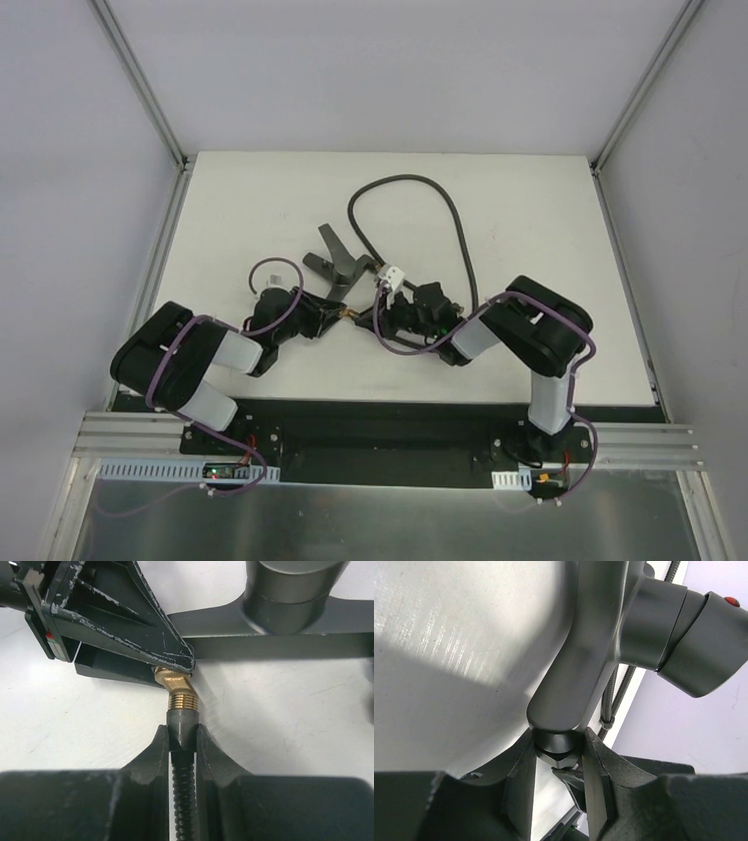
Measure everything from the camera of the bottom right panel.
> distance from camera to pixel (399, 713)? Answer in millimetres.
It's roughly 76 mm from the lens.
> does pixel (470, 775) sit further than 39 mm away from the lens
yes
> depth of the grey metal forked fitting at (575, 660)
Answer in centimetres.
I'd estimate 12.3 cm.
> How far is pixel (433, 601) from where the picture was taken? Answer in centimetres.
7.0 cm.
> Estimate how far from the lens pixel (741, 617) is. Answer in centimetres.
It's roughly 11.8 cm from the lens.
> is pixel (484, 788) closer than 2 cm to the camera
no
